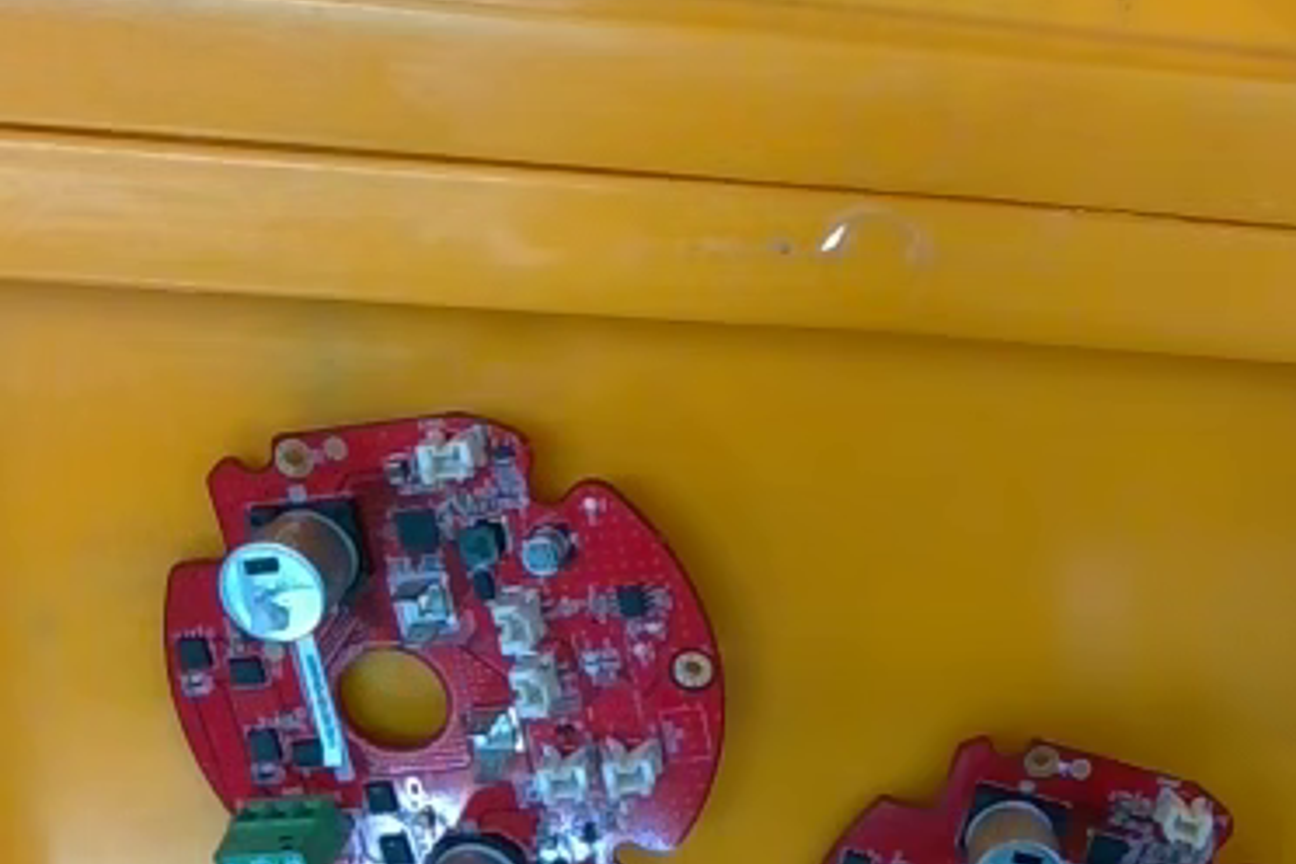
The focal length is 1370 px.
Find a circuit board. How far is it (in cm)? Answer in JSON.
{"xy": [576, 681], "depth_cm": 22.1}
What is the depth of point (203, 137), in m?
0.138
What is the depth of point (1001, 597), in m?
0.238
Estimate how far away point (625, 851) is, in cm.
24.8
